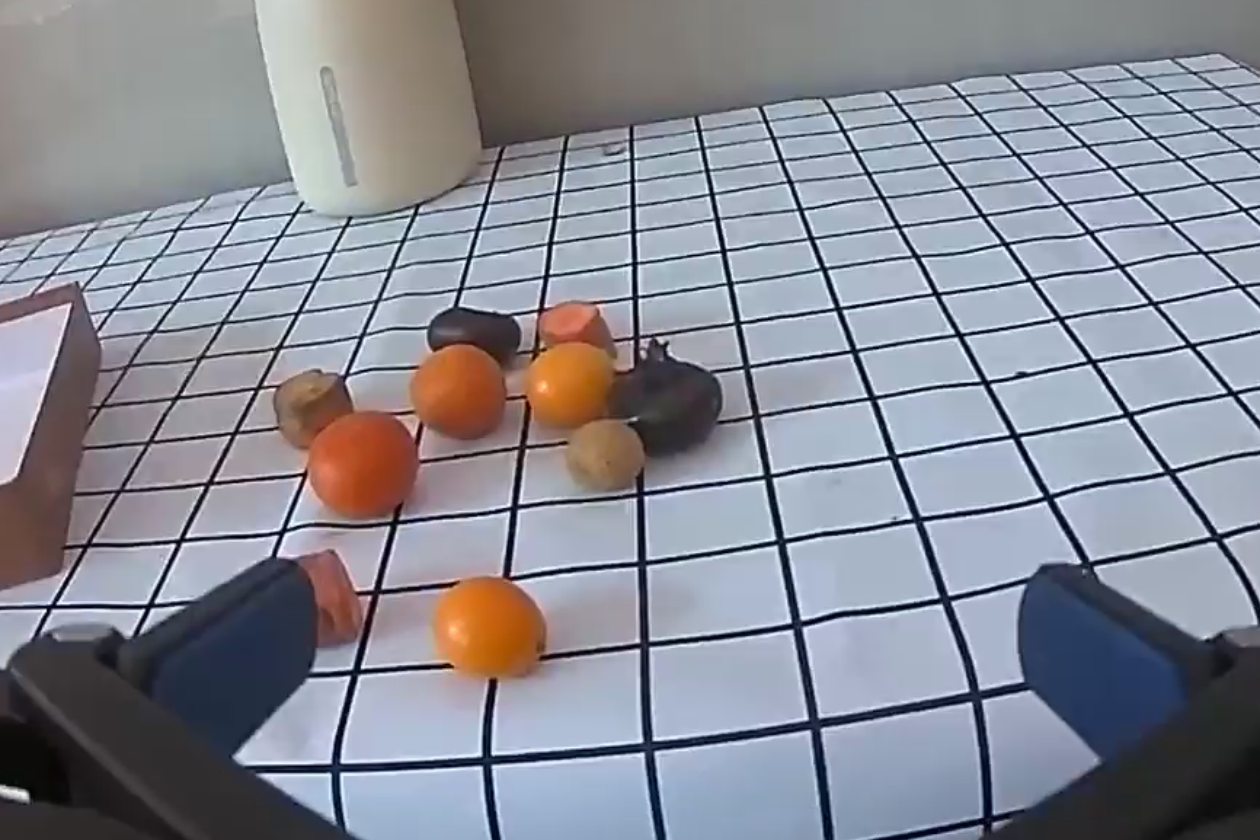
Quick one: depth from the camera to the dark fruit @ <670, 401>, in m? 0.404
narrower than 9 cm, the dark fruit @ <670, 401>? Yes
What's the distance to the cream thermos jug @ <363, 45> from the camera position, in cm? 63.2
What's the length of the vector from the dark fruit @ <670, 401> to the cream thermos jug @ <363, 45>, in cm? 35.5
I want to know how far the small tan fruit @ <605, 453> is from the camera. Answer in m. 0.385
